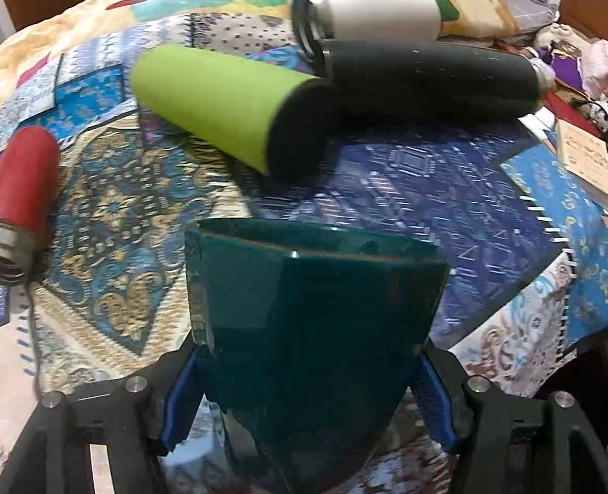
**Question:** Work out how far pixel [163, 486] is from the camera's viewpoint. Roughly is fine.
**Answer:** 5 cm

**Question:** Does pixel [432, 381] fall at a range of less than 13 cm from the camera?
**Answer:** Yes

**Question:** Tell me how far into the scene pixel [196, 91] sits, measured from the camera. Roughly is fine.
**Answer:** 17 cm

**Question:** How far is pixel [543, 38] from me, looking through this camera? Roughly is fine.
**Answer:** 66 cm

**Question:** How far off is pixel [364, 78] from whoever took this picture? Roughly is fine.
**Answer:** 18 cm

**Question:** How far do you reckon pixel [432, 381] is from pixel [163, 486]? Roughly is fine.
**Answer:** 7 cm

